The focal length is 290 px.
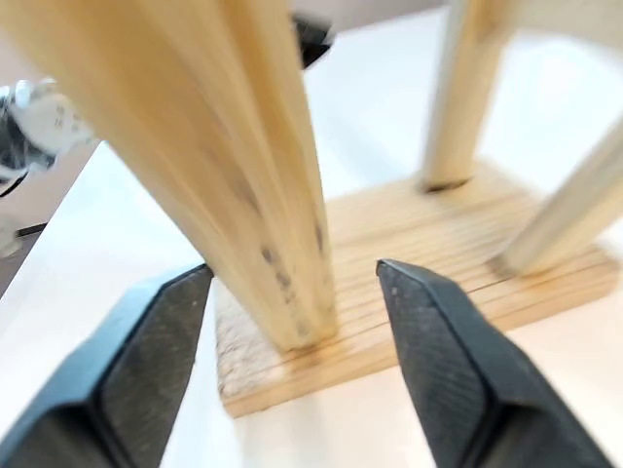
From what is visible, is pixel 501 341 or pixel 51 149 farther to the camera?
pixel 51 149

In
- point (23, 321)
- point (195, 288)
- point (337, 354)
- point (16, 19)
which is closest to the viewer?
point (16, 19)

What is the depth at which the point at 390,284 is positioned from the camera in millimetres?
94

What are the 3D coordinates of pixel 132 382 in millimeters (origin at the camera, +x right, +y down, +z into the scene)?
(-34, 26, 59)

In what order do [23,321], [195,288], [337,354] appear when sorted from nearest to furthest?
1. [195,288]
2. [337,354]
3. [23,321]

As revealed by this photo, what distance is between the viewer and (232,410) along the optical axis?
0.511 ft

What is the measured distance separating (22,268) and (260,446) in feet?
0.989

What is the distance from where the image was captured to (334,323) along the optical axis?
0.159m

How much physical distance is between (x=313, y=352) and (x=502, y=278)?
4.60 inches

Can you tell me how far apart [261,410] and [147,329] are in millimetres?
122

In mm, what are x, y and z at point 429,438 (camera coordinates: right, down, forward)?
(29, 43, 68)

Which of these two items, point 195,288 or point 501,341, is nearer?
point 501,341

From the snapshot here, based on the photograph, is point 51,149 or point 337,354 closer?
point 337,354

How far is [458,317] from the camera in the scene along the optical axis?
63 mm

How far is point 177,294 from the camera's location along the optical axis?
76 mm

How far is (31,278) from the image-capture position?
0.277 m

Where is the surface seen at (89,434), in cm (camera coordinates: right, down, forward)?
(-3.9, 3.4, 5.4)

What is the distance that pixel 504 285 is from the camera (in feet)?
0.553

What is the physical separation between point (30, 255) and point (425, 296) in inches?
15.20

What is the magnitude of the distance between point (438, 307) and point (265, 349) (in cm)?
12.0

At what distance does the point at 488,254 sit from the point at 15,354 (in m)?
0.340

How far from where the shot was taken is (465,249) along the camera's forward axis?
0.191 metres

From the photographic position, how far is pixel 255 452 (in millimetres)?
149
